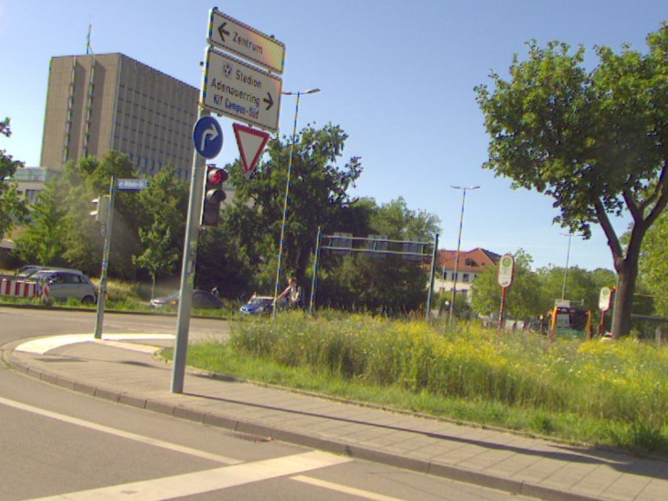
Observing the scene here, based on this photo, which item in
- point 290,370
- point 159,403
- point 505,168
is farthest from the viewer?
point 505,168

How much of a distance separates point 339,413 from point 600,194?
17324 mm

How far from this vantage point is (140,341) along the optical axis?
1932cm

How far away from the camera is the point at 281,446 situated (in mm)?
9569

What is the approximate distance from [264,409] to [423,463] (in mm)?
2927

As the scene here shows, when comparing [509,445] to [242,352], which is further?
[242,352]

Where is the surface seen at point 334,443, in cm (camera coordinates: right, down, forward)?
(0, 214, 969)

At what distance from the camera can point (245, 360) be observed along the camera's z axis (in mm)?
15402

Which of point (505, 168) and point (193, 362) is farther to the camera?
point (505, 168)

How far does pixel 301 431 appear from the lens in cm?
1015

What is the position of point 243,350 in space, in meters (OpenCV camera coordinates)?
(-1.76, 1.85, 16.28)

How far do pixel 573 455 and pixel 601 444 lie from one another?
91 cm

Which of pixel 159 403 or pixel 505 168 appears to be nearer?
pixel 159 403

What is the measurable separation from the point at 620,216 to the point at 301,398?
16.4 m

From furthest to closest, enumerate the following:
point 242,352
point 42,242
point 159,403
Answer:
point 42,242 → point 242,352 → point 159,403

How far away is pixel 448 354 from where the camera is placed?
554 inches

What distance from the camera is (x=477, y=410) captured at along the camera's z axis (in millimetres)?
12384

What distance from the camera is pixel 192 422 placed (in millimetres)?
10538

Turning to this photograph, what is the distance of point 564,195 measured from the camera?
87.9ft

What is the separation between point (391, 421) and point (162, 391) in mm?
3282

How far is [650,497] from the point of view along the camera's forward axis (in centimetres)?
871

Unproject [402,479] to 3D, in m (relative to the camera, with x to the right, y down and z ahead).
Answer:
(0.69, 2.25, 8.61)

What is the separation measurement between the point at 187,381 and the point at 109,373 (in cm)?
127
